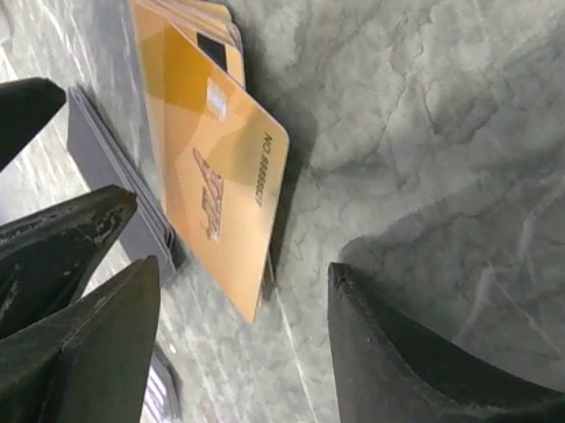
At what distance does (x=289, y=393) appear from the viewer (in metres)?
0.216

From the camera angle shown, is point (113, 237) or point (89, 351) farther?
point (113, 237)

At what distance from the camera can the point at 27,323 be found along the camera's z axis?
186 mm

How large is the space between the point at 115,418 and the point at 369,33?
0.273ft

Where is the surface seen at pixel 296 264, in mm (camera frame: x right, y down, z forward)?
(4, 15, 170)

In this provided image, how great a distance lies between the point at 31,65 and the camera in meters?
0.321

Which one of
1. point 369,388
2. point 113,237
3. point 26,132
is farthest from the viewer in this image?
point 26,132

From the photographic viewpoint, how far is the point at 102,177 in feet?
0.883

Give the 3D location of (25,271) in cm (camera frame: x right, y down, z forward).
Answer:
(-7.7, 1.8, 17.4)

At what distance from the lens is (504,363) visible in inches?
4.64

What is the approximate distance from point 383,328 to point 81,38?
0.195 metres

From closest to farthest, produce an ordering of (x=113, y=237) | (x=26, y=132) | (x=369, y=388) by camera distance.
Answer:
(x=369, y=388)
(x=113, y=237)
(x=26, y=132)

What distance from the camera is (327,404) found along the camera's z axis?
19.3 centimetres

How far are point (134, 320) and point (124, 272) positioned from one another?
0.017m

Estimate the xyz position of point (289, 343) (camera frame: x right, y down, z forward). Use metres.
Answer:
(0.002, 0.044, 0.197)

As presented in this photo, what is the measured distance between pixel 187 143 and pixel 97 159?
0.104 metres

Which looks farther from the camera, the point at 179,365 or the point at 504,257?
the point at 179,365

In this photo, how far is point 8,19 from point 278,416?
0.254 metres

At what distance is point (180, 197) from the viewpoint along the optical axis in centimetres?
19.9

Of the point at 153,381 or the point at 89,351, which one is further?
the point at 153,381

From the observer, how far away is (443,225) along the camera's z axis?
11.6cm

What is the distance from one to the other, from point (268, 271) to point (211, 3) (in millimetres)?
83

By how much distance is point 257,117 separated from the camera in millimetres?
138
